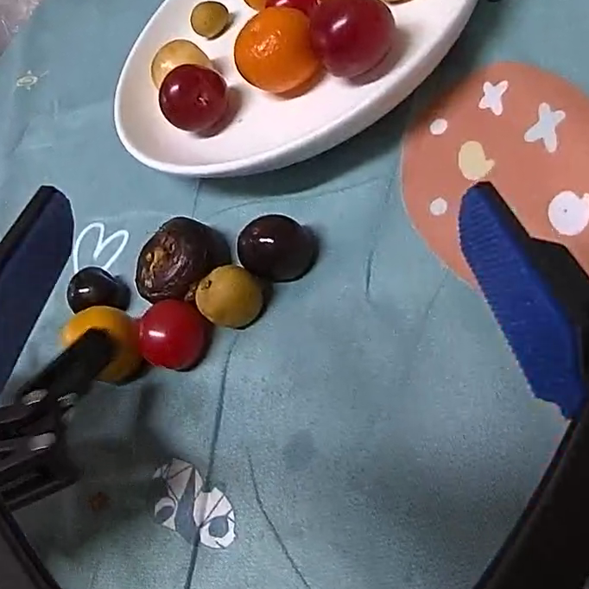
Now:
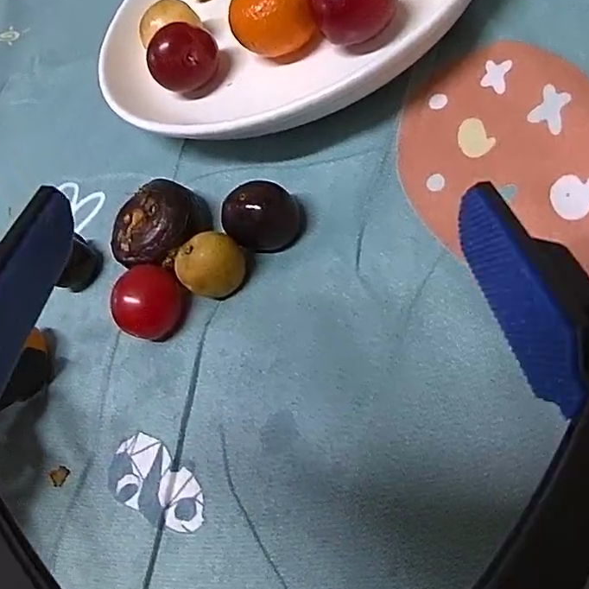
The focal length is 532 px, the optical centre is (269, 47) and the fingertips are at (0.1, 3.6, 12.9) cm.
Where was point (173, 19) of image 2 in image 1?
[182, 61]
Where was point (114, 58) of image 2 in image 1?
[129, 101]
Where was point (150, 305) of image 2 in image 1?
[174, 337]
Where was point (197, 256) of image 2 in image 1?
[216, 289]
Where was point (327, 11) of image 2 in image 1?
[327, 45]
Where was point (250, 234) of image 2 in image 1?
[265, 266]
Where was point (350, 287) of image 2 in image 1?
[361, 311]
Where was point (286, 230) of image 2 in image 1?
[299, 260]
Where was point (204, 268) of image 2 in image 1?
[223, 300]
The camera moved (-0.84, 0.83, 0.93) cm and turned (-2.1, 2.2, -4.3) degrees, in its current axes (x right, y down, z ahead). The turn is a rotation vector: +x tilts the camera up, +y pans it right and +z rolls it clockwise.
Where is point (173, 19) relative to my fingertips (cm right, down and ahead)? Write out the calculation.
In image 1: (182, 61)
Lens distortion: small
Without the rotation = (182, 61) rotated by (2.1, -2.2, 4.3) degrees = (161, 34)
Disparity in y = 34 - 19 = 15 px
Pixels from centre = 34 - 47 = -13 px
Depth = (focal length * move down - pixels from centre * move ahead) / disparity = (532 * 0.83 - (-13) * 0.93) / 15 = (441.56 - (-12.09)) / 15 = 453.65 / 15 = 30.2 cm
Right of the camera = (x - centre x) * depth / focal length = (173 - 269) * 30.2 / 532 = -5.4 cm
Down from the camera = (y - centre y) * depth / focal length = (19 - 47) * 30.2 / 532 = -1.6 cm
From the fingertips = (right, down, depth) - fingertips = (-5.4, -1.6, 30.2) - (0.1, 3.6, 12.9) = (-5.5, -5.2, 17.3) cm
If I closed now, would that point be between the fingertips? no
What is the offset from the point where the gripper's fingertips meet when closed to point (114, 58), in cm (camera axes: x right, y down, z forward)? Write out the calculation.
In image 1: (129, 101)
Lens distortion: too large to triangulate
Depth by eye ≈ 32.1 cm
Right of the camera ≈ -9.6 cm
Down from the camera ≈ 0.7 cm
From the fingertips = (right, down, depth) - fingertips = (-9.6, 0.7, 32.1) - (0.1, 3.6, 12.9) = (-9.7, -2.9, 19.2) cm
If I closed now, would that point be between the fingertips? no
